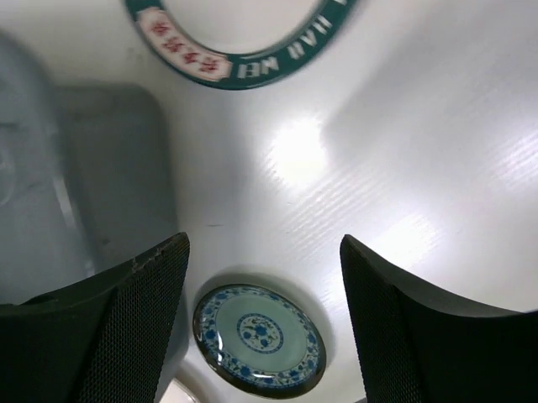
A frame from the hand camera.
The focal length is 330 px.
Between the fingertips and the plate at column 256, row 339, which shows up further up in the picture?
the fingertips
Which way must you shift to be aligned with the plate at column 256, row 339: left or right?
left
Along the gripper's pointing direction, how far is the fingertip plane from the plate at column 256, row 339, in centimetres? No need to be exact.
3
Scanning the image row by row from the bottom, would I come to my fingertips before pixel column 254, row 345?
no
